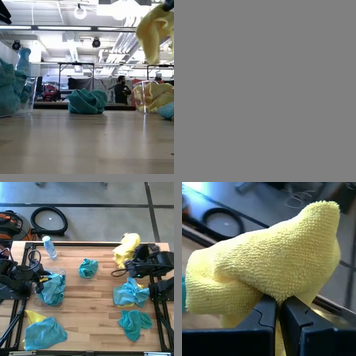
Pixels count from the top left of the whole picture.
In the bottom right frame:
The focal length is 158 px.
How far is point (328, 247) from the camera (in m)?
0.091
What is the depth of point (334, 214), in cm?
8.6
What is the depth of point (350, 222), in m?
2.603
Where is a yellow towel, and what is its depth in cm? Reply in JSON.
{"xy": [276, 294], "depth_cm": 9.1}
